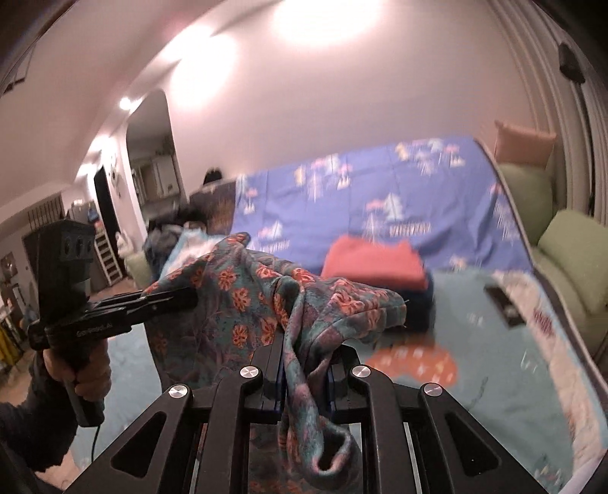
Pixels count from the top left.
Q: How far into the scene is point (298, 255), counting from the camera (centimeters)? No need to be exact. Write numbers in words.
A: ninety-four centimetres
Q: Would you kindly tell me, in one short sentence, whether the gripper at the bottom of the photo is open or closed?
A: The gripper is closed on the patterned fabric.
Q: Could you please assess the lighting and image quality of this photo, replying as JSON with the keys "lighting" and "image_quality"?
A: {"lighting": "indoor, with bright glare from lights near the ceiling", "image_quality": "somewhat soft and grainy, with wide-angle distortion"}
Q: From where this photo was taken, how far away is the folded red garment at (372, 262) (centimeters)? No need to be exact. Write numbers in words.
A: forty centimetres
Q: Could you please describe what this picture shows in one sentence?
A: A black gripper is holding up a floral garment over a bed in a warmly lit room, with folded clothes on the bed and another hand-held device visible on the left.
Q: How far is point (257, 180) from me, looking through this camera (centimeters)? No need to be exact. Write numbers in words.
A: one hundred thirty-eight centimetres
Q: Camera-to-teal bedspread at (494, 361) range (centimeters)? No need to be exact. Write numbers in words.
A: twenty-eight centimetres
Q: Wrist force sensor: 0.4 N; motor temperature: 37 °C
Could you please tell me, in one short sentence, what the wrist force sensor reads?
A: The wrist force sensor reads 0.4 N.
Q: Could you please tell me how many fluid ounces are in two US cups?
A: 16 US fluid ounces
